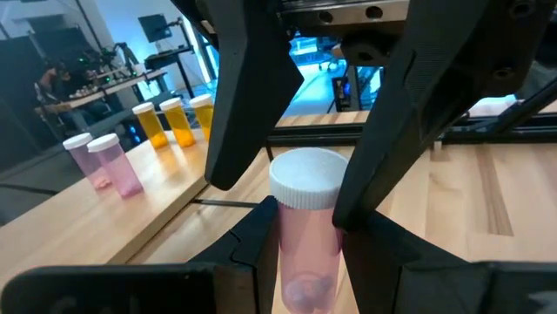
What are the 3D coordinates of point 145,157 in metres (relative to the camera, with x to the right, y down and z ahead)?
(-0.183, -0.003, 0.379)

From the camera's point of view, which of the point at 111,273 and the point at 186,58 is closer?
the point at 111,273

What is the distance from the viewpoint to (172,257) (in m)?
0.41

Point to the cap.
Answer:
(307, 176)

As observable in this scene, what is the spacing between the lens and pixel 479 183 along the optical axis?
0.39 m

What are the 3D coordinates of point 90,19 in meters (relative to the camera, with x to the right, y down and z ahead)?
(-2.308, -1.694, 3.379)

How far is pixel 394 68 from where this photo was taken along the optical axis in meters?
0.07

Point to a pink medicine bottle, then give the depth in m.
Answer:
(306, 261), 0.086 m

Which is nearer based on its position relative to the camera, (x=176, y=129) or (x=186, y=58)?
(x=176, y=129)

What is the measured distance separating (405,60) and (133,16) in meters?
4.48

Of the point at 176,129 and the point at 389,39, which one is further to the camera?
the point at 176,129

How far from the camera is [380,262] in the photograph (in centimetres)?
6.8

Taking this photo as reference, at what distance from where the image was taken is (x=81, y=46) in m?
3.28

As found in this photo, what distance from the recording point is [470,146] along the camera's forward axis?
1.555 feet

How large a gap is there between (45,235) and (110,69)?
3.66 metres

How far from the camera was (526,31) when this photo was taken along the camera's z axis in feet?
0.24

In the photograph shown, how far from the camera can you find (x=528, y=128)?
1.447 feet

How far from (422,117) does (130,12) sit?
449.3cm

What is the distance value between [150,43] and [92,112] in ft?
4.24
